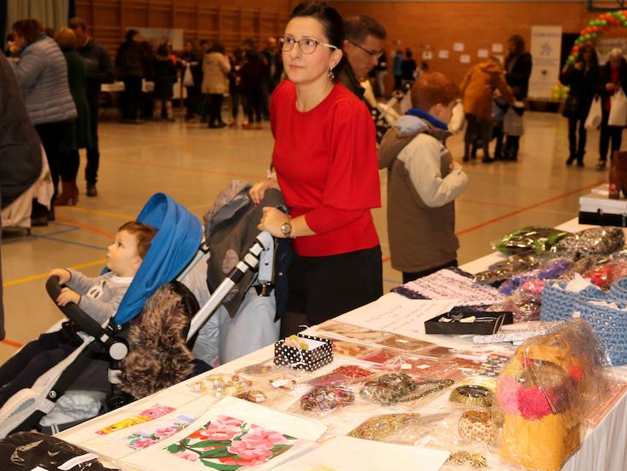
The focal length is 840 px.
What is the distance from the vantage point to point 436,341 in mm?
2434

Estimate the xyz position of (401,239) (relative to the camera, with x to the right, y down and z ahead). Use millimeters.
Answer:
(416, 20, 3973)

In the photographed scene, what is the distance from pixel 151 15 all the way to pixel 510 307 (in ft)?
63.2

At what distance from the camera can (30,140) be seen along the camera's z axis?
2391 mm

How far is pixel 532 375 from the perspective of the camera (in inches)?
65.7

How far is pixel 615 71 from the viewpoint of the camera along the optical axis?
11.1 metres

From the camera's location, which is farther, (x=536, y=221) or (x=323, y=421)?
(x=536, y=221)

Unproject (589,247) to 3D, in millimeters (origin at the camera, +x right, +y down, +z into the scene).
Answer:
(1091, 47, 3349)

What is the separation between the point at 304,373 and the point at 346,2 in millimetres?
25501

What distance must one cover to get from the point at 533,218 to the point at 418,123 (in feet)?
15.2

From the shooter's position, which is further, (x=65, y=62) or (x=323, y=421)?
(x=65, y=62)

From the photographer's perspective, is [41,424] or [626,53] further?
[626,53]

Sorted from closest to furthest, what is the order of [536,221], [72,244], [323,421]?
[323,421], [72,244], [536,221]

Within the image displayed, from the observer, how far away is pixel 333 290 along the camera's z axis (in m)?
2.97

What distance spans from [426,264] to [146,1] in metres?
17.9

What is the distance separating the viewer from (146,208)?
10.6 ft

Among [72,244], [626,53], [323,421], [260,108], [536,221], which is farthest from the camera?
[626,53]

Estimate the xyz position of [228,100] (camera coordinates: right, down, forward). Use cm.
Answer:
(-228, -360, 2246)

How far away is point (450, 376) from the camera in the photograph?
214 cm

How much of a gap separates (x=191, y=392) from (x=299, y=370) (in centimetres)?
29

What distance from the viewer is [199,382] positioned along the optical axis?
6.74ft

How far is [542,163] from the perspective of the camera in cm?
1215

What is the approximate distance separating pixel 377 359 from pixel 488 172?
9.29m
